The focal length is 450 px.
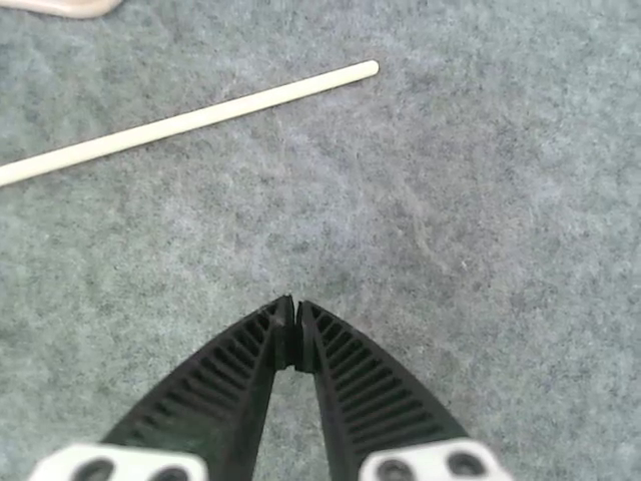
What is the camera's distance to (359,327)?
162mm

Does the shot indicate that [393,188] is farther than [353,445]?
Yes

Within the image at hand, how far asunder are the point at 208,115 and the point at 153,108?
1.9 cm

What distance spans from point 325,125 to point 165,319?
0.090 meters

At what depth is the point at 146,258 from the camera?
6.02 inches

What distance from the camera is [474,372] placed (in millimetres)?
168

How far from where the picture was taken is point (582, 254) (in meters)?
0.185

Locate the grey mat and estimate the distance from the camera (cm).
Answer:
(502,201), 18.1 cm

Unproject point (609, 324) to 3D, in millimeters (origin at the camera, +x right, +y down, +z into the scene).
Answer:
(117, 36, 183)

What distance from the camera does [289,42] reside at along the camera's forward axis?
17.4 cm

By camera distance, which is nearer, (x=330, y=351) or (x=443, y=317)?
(x=330, y=351)

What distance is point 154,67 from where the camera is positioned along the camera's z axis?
0.163 meters

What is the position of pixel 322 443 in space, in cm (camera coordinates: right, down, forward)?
(0.2, 7.0, 15.3)

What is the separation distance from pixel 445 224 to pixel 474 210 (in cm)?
1.4

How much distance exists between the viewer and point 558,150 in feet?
0.625

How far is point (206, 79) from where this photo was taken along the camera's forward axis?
16.6 centimetres

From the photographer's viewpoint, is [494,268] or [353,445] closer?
[353,445]

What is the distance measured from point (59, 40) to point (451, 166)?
0.149 m
